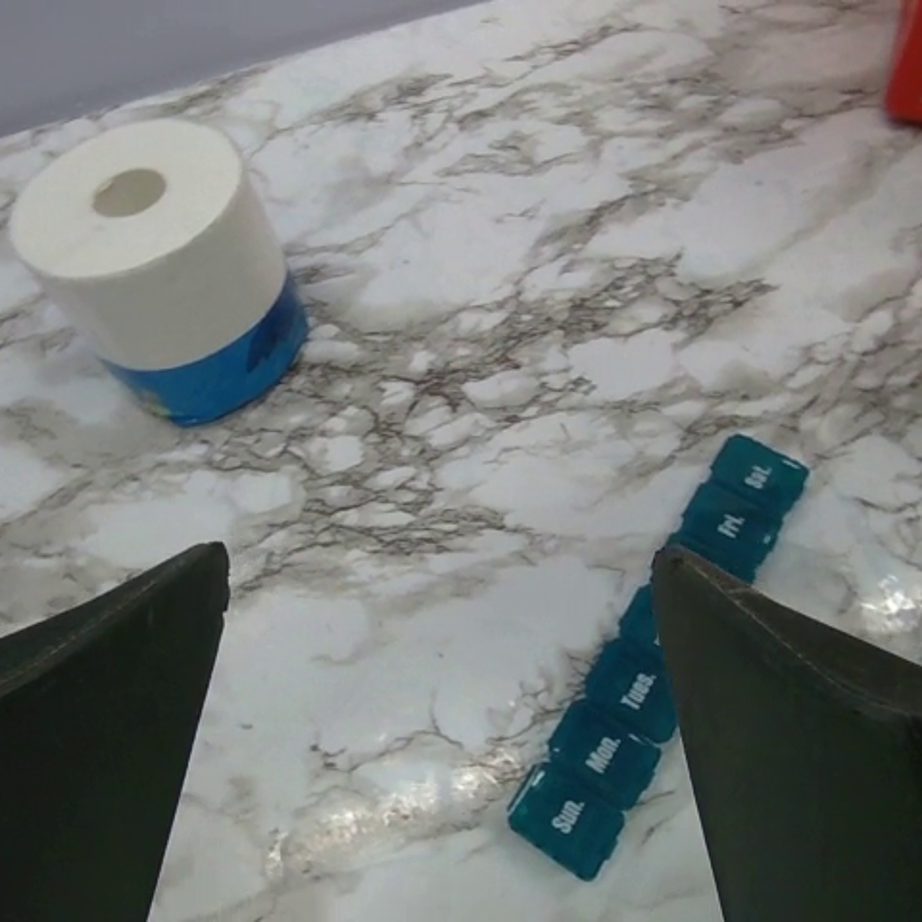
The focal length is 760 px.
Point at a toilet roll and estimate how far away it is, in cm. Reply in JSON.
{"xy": [143, 231], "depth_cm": 32.6}
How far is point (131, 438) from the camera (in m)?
0.407
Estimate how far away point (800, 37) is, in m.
0.517
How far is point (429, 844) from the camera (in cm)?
30.3
